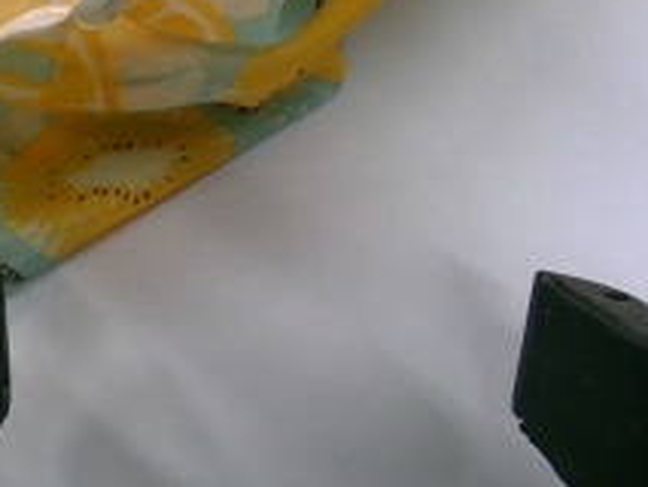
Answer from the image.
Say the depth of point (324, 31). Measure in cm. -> 11.1 centimeters
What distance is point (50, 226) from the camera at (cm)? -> 11.2 centimeters
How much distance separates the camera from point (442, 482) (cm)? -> 11.7 centimeters
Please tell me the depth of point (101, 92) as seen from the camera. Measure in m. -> 0.101 meters
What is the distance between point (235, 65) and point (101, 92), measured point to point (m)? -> 0.022 meters
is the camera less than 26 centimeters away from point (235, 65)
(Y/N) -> Y
